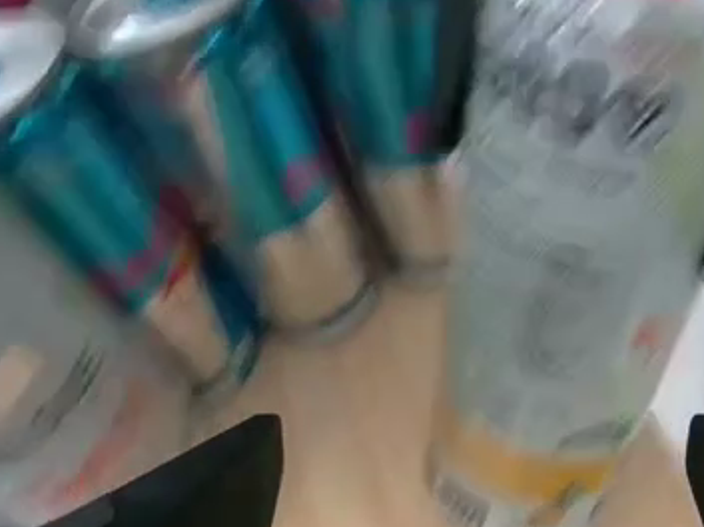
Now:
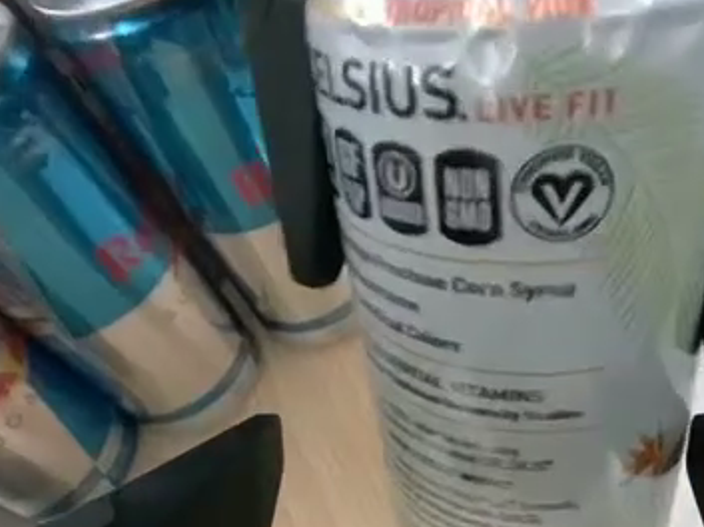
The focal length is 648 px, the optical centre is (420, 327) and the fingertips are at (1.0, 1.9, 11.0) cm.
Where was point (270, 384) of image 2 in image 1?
[382, 317]
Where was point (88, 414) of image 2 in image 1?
[234, 313]
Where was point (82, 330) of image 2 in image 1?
[251, 236]
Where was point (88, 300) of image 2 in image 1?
[262, 211]
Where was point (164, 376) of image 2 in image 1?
[301, 291]
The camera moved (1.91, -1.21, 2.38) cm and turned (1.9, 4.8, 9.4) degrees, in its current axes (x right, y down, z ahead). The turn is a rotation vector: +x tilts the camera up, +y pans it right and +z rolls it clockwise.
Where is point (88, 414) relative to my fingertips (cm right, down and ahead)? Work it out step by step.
In image 1: (234, 313)
Lens distortion: small
Without the rotation = (234, 313) rotated by (-1.9, -4.8, -9.4) degrees = (176, 370)
Parallax in x = 176 - 88 = 88 px
Pixels from centre = 176 - 420 = -244 px
Depth = (focal length * move right - pixels from centre * move ahead) / parallax = (648 * 1.91 - (-244) * 2.38) / 88 = (1237.68 - (-580.72)) / 88 = 1818.4 / 88 = 20.7 cm
Right of the camera = (x - centre x) * depth / focal length = (88 - 420) * 20.7 / 648 = -10.6 cm
Down from the camera = (y - centre y) * depth / focal length = (414 - 327) * 20.7 / 648 = 2.8 cm
Offset = (right, down, depth) - fingertips = (-10.6, 2.8, 20.7) - (1.0, 1.9, 11.0) = (-11.6, 0.9, 9.7) cm
Between the fingers? no
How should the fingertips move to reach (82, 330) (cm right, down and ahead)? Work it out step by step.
In image 1: (251, 236)
Lens distortion: small
Without the rotation = (251, 236) rotated by (-1.9, -4.8, -9.4) degrees = (181, 290)
Parallax in x = 181 - 82 = 99 px
Pixels from centre = 181 - 420 = -239 px
Depth = (focal length * move right - pixels from centre * move ahead) / parallax = (648 * 1.91 - (-239) * 2.38) / 99 = (1237.68 - (-568.82)) / 99 = 1806.5 / 99 = 18.2 cm
Right of the camera = (x - centre x) * depth / focal length = (82 - 420) * 18.2 / 648 = -9.5 cm
Down from the camera = (y - centre y) * depth / focal length = (330 - 327) * 18.2 / 648 = 0.1 cm
Offset = (right, down, depth) - fingertips = (-9.5, 0.1, 18.2) - (1.0, 1.9, 11.0) = (-10.5, -1.8, 7.2) cm
Between the fingers? no
